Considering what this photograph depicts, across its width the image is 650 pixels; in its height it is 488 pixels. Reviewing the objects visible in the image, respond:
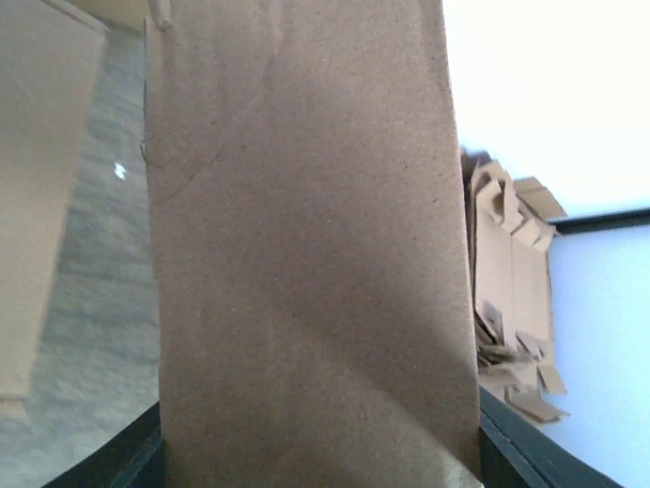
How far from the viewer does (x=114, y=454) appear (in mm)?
59

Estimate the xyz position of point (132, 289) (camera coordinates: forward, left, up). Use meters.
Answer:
(0.255, 0.118, -0.028)

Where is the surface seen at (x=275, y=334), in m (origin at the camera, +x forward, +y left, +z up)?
(0.072, 0.008, -0.015)

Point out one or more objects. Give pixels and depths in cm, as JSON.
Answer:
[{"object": "paper box", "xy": [310, 250], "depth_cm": 7.3}]

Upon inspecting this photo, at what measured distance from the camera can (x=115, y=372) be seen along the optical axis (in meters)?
0.242

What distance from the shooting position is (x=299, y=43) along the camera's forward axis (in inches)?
2.89

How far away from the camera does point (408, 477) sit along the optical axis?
71mm

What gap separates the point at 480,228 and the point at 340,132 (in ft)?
2.008

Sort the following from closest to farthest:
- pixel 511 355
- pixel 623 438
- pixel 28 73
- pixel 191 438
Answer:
pixel 191 438, pixel 28 73, pixel 511 355, pixel 623 438

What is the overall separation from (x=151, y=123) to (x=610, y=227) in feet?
3.386

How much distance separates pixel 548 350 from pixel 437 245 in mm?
967

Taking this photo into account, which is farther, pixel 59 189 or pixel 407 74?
pixel 59 189

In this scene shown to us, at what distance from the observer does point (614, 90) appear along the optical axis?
46.3 cm

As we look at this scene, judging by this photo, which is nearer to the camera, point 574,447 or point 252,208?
point 252,208

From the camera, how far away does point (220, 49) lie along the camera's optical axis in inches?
2.87

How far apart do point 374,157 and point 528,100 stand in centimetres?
50.1

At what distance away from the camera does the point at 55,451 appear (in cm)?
21.4

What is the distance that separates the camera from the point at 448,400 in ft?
0.238
